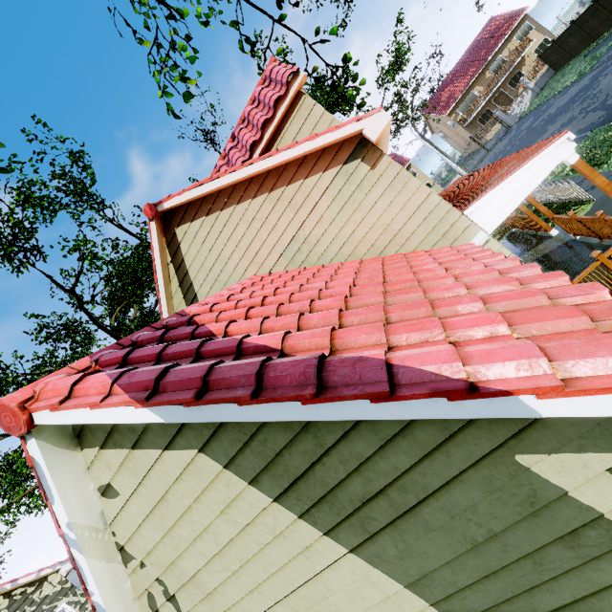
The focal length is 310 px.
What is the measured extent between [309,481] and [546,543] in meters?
1.67

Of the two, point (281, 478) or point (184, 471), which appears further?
point (184, 471)

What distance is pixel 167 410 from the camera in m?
2.16

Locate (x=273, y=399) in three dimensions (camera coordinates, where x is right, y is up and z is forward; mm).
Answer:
(-207, -586, 1924)

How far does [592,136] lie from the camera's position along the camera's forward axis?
13625mm

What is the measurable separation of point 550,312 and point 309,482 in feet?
7.22

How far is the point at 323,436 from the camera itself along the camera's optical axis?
90.0 inches

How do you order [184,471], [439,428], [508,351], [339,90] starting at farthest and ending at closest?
1. [339,90]
2. [184,471]
3. [439,428]
4. [508,351]

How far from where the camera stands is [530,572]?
2191 millimetres

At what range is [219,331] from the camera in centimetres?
332

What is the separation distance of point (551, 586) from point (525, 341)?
6.24 feet

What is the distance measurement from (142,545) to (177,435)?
1601 millimetres

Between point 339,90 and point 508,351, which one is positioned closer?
point 508,351

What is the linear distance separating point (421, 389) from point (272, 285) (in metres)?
4.04

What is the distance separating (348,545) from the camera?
2.54m

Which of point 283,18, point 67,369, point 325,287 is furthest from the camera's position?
point 283,18

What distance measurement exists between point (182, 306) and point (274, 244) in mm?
3139

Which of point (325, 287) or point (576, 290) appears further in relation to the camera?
point (325, 287)

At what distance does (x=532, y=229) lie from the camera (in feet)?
35.8

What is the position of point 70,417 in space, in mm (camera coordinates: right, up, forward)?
(-1866, -882, 2422)

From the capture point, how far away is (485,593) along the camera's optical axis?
2.34 metres

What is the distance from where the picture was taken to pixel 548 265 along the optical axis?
8.89 metres

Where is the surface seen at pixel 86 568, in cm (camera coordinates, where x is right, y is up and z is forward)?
(-216, -258, 301)
